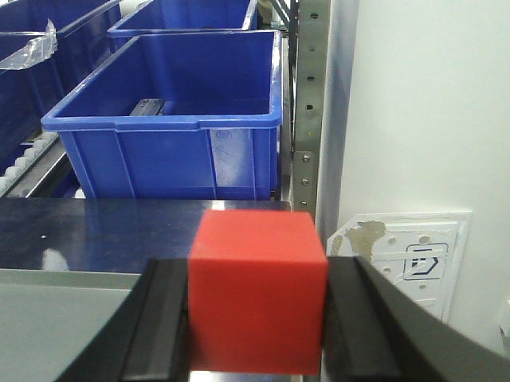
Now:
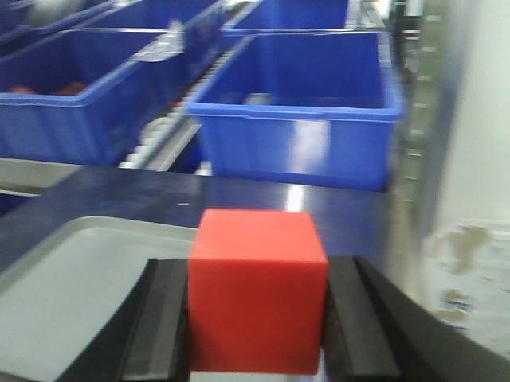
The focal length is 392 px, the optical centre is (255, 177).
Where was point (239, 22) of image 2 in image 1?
[124, 22]
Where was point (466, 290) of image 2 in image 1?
hidden
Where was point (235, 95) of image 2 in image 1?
[116, 104]
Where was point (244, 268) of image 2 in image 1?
moved
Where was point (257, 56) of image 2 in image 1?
[146, 59]
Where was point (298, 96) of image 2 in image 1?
[195, 100]
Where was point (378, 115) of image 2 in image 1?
[257, 122]
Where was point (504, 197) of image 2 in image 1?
[397, 191]
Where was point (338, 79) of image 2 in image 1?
[234, 81]
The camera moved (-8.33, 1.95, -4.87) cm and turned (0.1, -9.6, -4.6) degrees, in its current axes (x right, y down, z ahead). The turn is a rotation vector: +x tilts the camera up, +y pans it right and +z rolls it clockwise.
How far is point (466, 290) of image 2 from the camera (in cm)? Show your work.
In image 1: hidden, so can't triangulate
Depth: about 90.5 cm
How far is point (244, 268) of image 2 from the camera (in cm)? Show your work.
In image 1: it moved, so can't triangulate
Depth: about 9.6 cm
